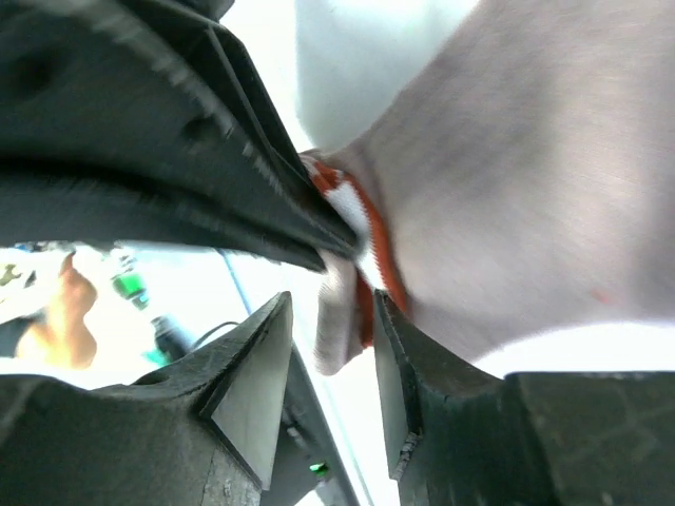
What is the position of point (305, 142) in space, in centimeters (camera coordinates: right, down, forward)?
(-1.7, -4.4, 17.0)

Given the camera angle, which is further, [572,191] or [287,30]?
[287,30]

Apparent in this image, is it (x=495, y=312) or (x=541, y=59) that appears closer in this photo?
(x=541, y=59)

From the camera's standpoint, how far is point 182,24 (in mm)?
86

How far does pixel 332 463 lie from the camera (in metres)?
0.32

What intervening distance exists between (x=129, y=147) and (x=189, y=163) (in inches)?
0.57

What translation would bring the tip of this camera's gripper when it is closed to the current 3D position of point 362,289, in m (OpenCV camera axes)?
(0.011, -0.004, 0.003)

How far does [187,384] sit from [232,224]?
1.77 inches

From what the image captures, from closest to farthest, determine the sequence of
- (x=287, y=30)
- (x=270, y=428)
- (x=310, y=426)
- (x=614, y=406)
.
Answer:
(x=614, y=406), (x=270, y=428), (x=287, y=30), (x=310, y=426)

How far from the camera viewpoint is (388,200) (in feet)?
0.48

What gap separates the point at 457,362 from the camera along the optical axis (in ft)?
0.28

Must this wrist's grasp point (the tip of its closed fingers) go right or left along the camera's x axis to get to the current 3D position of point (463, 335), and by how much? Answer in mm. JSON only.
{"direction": "right", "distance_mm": 48}

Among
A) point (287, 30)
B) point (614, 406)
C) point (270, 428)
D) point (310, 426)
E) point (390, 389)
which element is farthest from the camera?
point (310, 426)

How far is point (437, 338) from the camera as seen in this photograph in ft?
0.53

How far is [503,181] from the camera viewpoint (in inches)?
4.33

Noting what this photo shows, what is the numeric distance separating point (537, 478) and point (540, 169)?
0.09 metres

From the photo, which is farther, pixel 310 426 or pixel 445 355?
pixel 310 426

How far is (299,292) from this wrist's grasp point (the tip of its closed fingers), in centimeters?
9.4

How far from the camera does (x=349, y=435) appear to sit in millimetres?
288

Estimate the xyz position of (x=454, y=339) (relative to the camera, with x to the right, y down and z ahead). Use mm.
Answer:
(40, 33, 155)

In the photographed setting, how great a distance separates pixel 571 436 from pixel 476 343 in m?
0.12

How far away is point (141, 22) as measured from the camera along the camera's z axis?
0.239 feet

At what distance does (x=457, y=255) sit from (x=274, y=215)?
0.06 metres

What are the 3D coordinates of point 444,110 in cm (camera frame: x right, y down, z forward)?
(2.7, -3.9, 11.4)

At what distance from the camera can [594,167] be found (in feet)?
0.30

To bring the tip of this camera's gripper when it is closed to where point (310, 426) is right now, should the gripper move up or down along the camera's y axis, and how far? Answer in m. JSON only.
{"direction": "down", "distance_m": 0.114}
